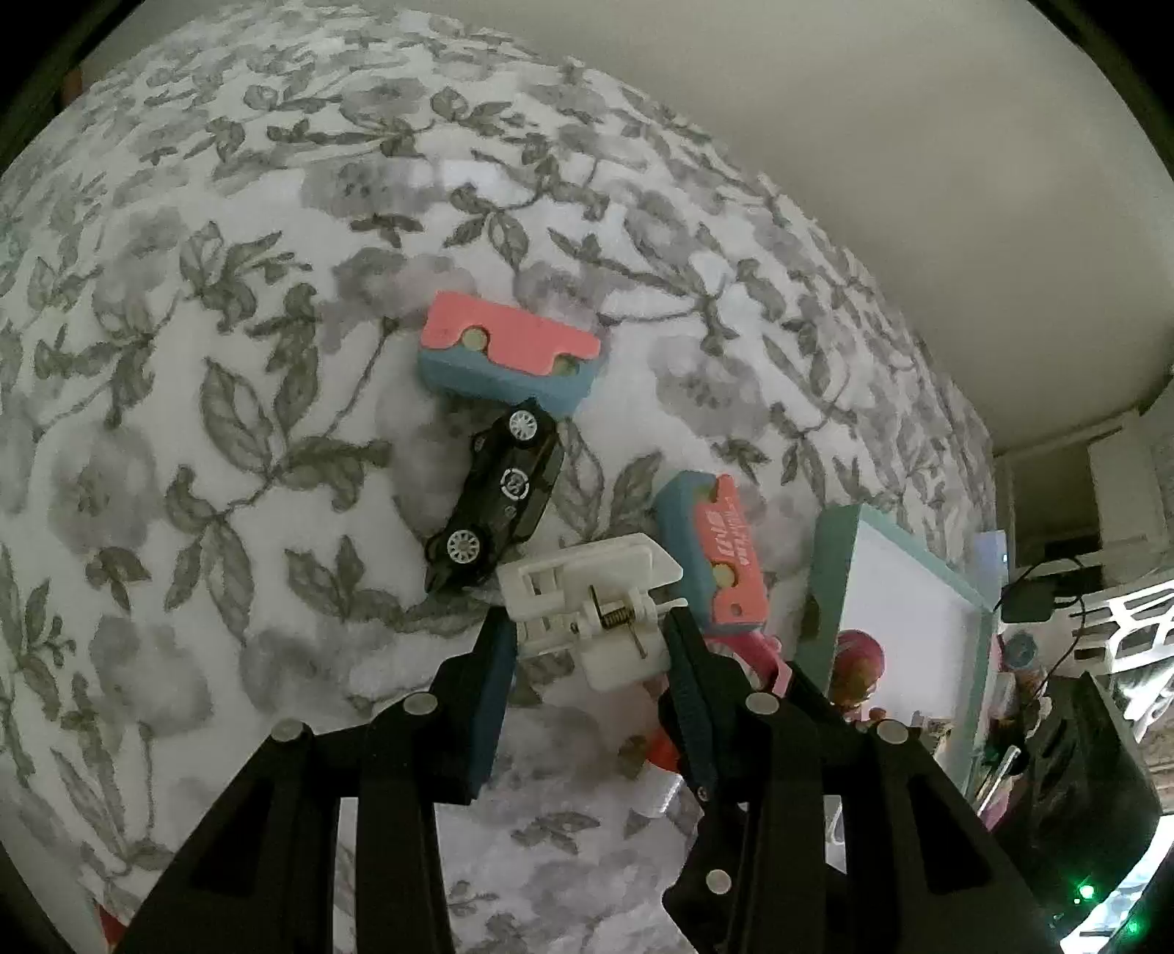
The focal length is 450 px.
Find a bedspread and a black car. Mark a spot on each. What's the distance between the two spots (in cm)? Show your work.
Bedspread: at (226, 432), depth ≈ 12.8 cm
Black car: at (511, 478), depth ≈ 14.1 cm
Offset in the image plane ≈ 11.3 cm
Depth offset = 14.1 − 12.8 = 1.3 cm
Straight-line distance = √(offset in the image plane² + depth offset²) = √(11.3² + 1.3²) = 11.4 cm
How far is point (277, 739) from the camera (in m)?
0.06
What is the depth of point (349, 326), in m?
0.15
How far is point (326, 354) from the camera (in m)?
0.15
